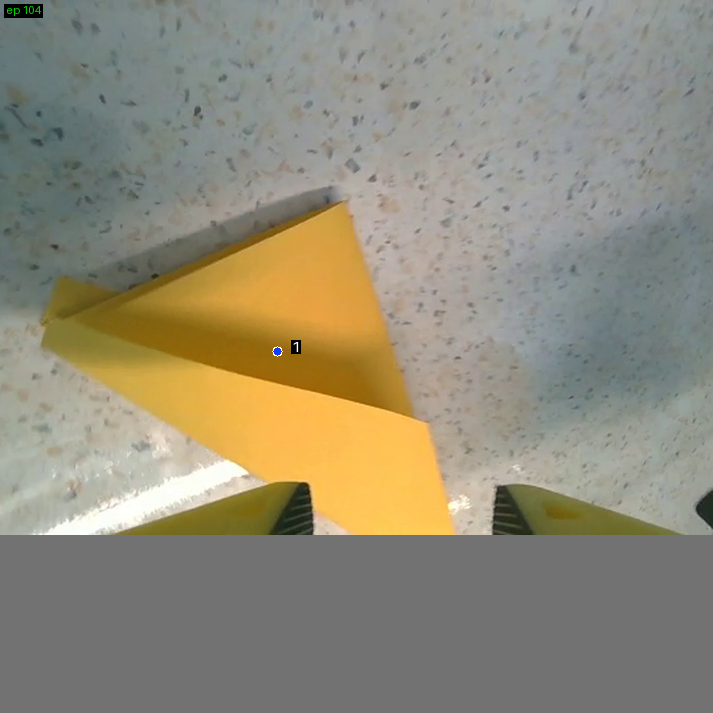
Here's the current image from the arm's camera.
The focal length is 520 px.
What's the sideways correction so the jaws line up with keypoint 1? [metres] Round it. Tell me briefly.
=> Probably 0.04 m to the left.
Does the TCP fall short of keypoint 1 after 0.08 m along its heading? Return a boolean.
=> false
